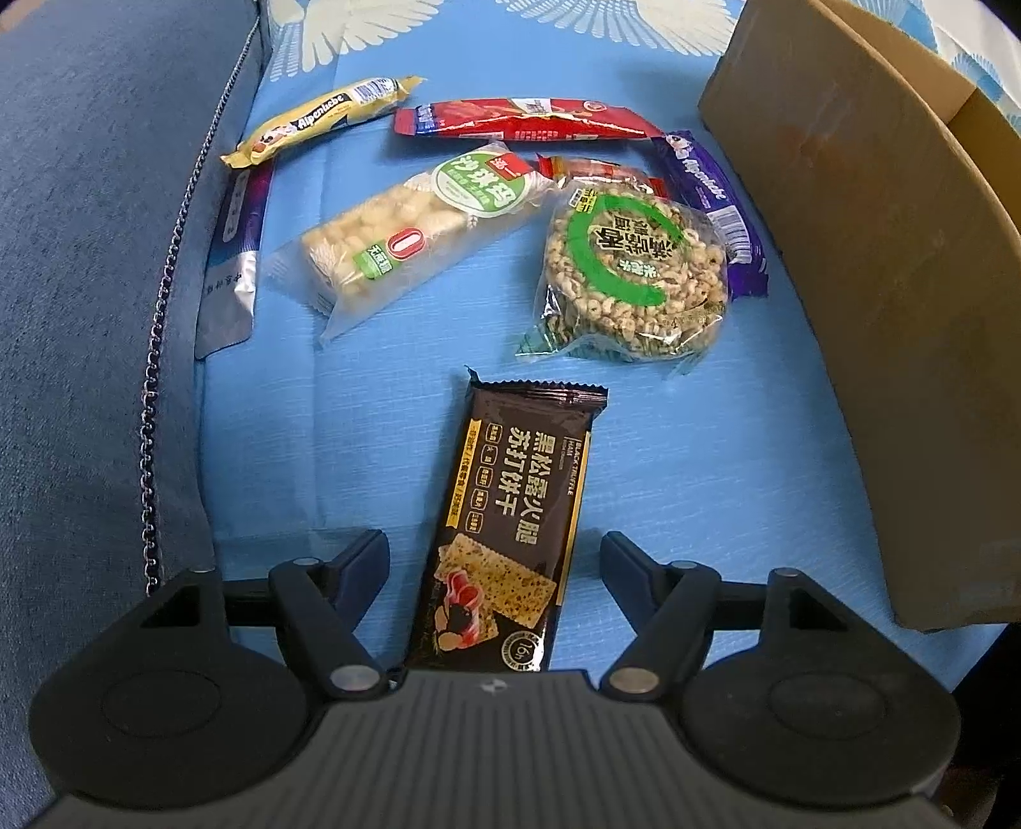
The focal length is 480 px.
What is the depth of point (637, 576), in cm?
10.7
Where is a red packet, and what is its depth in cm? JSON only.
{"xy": [501, 119], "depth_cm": 20.5}
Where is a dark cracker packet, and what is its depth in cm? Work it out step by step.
Pixel: (494, 579)
Opposite edges: (440, 512), (574, 542)
Size in the image = sqrt((574 - 440)^2 + (542 - 512)^2) = 137 px
Real size: about 4.4 cm
Distance from the camera = focal length * real size / size in the image = 480 * 4.4 / 137 = 15.4 cm
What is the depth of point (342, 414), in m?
0.180
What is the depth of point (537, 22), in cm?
28.5
